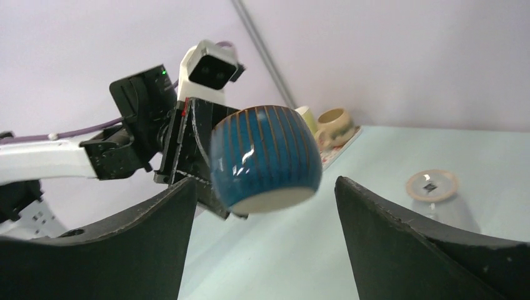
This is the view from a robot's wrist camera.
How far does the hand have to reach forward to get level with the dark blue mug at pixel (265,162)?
1.9 cm.
